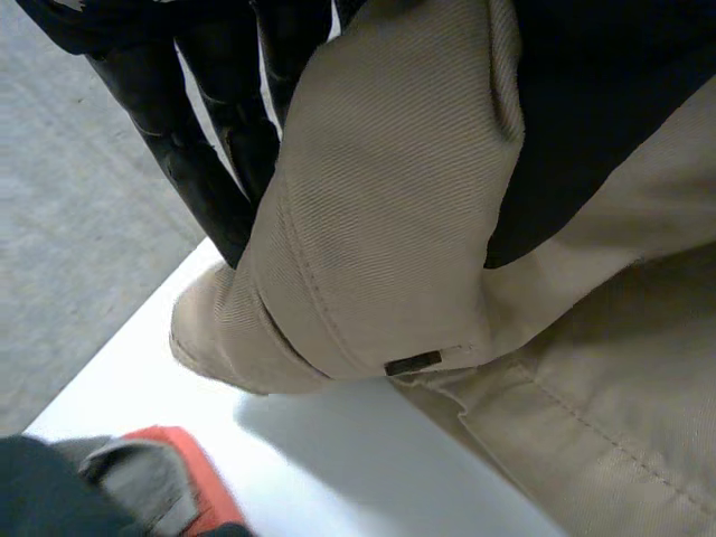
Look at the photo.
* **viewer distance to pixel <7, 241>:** 443 mm.
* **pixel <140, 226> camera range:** 520 mm.
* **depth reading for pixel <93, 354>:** 499 mm.
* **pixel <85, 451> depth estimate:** 250 mm.
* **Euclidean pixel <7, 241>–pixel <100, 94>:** 184 mm.
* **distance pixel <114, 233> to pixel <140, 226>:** 29 mm.
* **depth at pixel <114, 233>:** 504 mm.
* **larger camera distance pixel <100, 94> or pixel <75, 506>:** Pixel <100, 94>.
